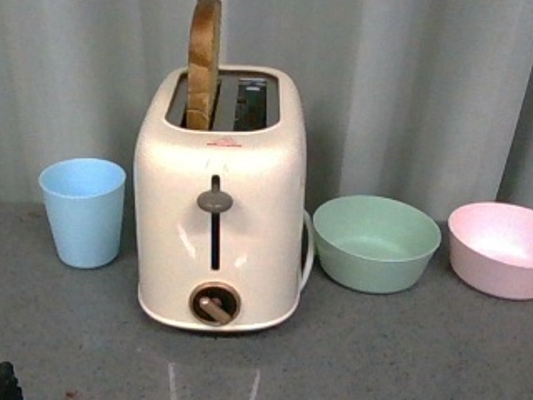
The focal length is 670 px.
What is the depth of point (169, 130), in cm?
48.1
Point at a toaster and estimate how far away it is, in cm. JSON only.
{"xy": [220, 189], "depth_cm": 45.9}
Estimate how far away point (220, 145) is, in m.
0.46
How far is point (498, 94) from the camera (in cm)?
62.7
